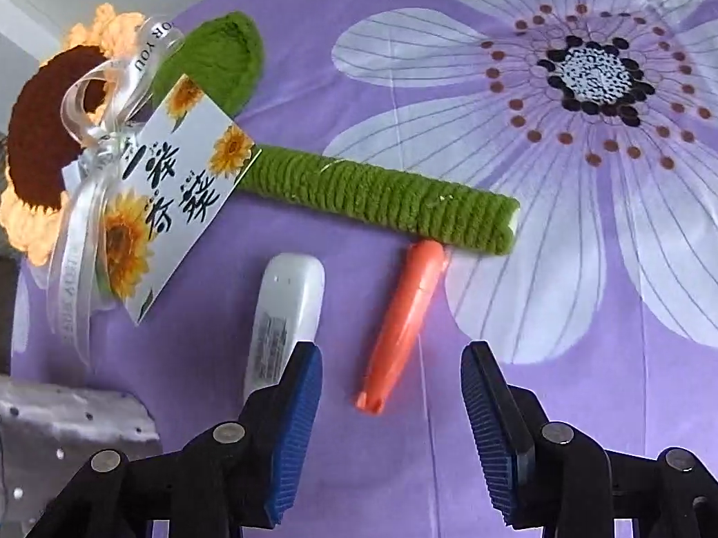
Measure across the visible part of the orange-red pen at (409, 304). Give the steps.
Physical size ~ 6.8 cm
Edge pixels: (371, 413), (433, 240)
Apparent size = sqrt((433 - 371)**2 + (413 - 240)**2) = 184 px
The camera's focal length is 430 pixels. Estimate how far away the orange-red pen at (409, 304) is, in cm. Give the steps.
Depth = focal length * physical size / apparent size = 430 * 6.8 / 184 = 15.9 cm
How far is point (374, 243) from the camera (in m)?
0.176
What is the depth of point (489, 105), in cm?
17.8
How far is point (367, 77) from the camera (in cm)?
20.6
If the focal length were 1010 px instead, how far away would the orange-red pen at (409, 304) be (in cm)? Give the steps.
Depth = focal length * physical size / apparent size = 1010 * 6.8 / 184 = 37.3 cm
